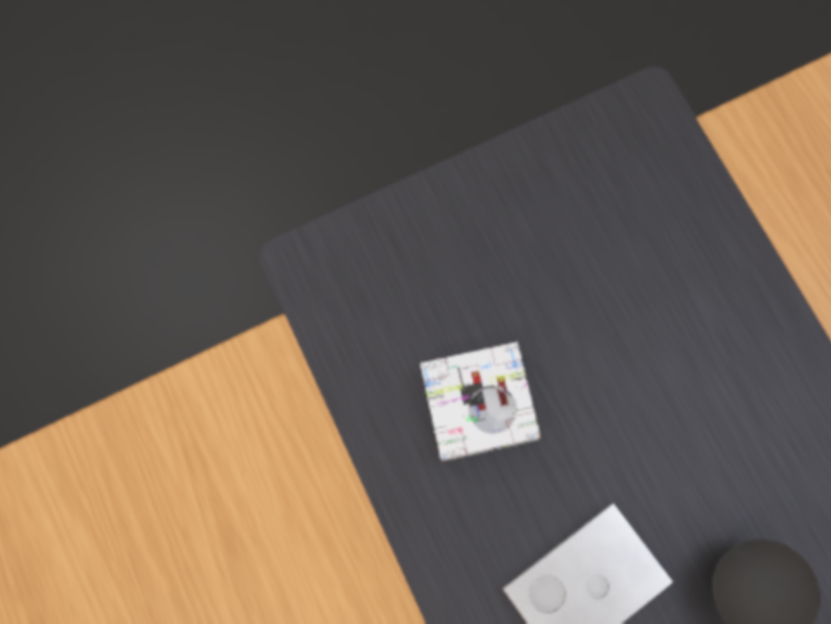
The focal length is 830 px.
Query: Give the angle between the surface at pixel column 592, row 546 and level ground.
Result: Approx. 0 degrees.
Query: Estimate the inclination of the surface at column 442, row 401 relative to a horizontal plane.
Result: Approx. 0 degrees.
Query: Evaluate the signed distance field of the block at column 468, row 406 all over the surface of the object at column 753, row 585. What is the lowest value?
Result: Approx. 5 in.
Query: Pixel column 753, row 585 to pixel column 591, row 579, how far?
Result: Approx. 4 in.
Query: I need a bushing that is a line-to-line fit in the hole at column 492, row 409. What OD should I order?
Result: Approx. 1 in.
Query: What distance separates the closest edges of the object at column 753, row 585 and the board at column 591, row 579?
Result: Approx. 1 in.
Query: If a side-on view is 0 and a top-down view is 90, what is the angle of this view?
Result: Approx. 77 degrees.
